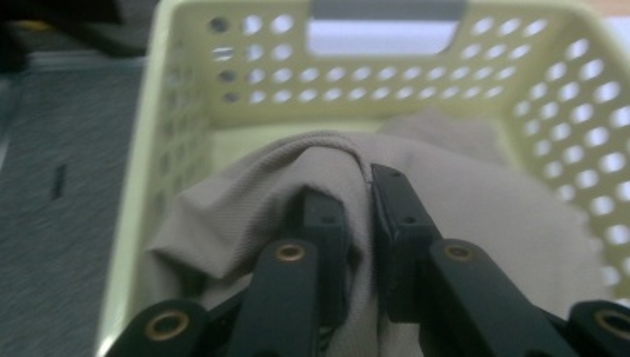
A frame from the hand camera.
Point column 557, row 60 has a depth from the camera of 194 mm.
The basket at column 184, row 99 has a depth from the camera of 159 mm.
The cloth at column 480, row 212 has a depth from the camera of 164 mm.
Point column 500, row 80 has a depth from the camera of 216 mm.
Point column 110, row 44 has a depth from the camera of 1030 mm.
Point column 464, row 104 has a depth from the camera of 229 mm.
